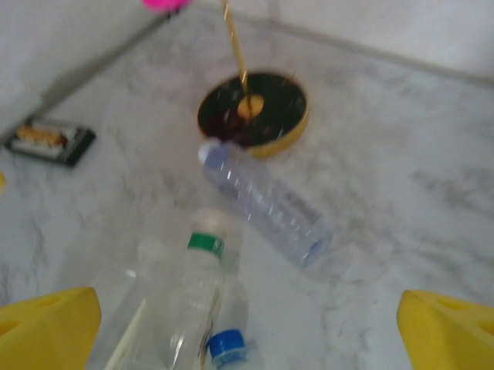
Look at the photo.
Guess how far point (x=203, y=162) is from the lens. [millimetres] 360
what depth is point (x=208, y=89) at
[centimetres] 48.3
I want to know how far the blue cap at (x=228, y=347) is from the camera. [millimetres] 249
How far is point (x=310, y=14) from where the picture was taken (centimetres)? 48.2
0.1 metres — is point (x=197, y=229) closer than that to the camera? nope
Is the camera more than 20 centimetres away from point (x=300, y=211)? yep
